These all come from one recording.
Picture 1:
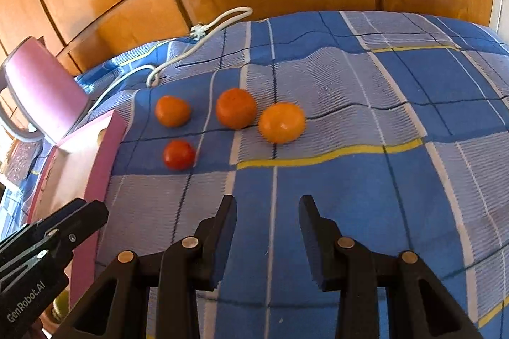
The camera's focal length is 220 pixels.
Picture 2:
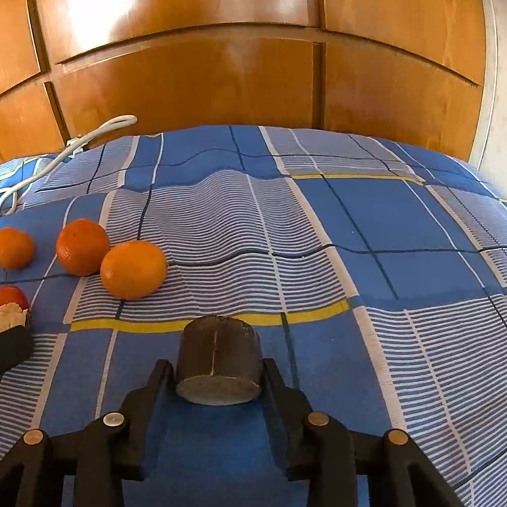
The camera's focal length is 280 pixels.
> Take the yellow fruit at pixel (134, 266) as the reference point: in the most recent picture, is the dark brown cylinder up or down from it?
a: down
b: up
a
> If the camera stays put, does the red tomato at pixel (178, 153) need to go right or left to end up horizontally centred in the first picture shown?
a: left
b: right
b
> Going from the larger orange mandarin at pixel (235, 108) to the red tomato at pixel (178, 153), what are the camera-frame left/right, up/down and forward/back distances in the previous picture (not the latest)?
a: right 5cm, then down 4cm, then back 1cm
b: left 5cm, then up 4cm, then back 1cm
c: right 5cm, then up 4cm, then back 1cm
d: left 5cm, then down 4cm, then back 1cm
d
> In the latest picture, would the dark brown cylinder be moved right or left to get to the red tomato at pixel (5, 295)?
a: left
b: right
a
